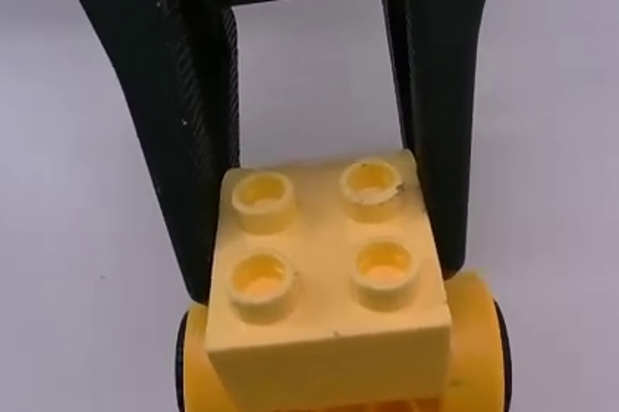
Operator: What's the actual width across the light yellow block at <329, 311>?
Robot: 0.032 m
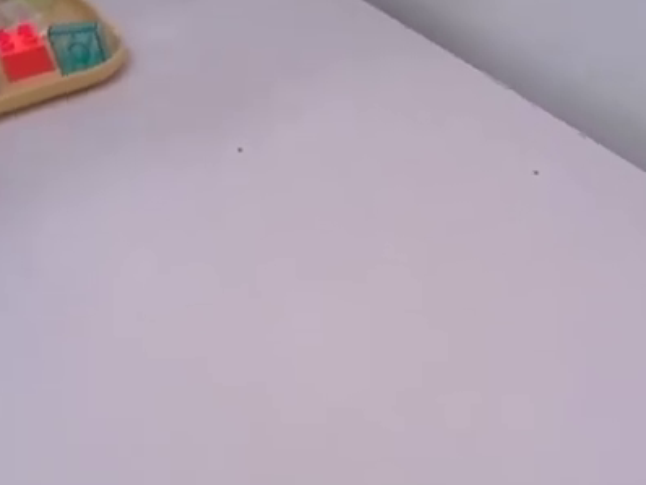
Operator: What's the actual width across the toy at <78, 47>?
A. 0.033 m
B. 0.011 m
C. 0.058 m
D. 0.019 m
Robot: A
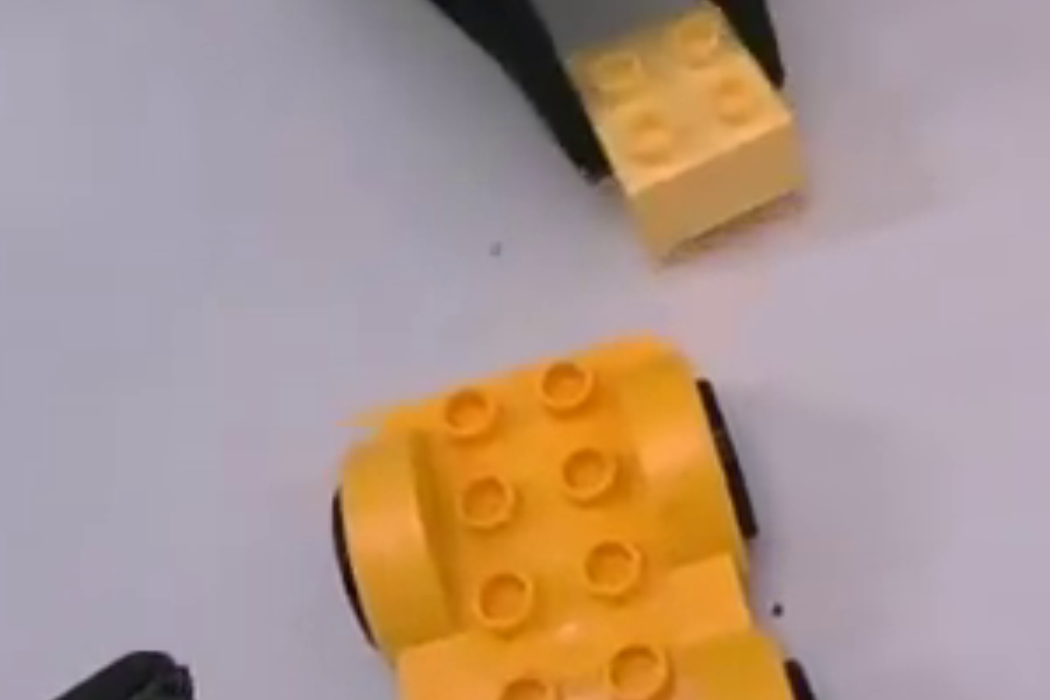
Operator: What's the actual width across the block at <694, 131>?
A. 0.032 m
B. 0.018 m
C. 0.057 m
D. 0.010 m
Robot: A
